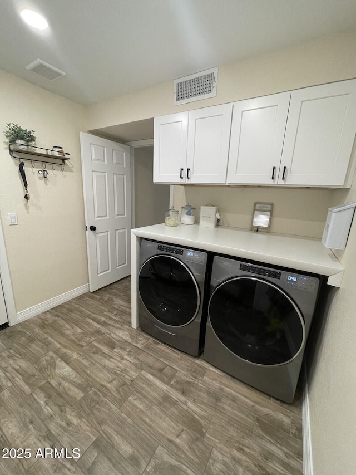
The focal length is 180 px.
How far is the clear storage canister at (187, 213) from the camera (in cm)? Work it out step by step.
Opposite edges: (188, 204), (188, 225)
Actual span ~ 23.4 cm
Apparent span = 225 - 204 = 21 px
Depth = focal length * actual span / apparent span = 180 * 23.4 / 21 = 200.6 cm
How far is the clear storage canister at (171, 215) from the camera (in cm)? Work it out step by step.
Opposite edges: (171, 206), (171, 226)
Actual span ~ 22.2 cm
Apparent span = 226 - 206 = 20 px
Depth = focal length * actual span / apparent span = 180 * 22.2 / 20 = 199.8 cm
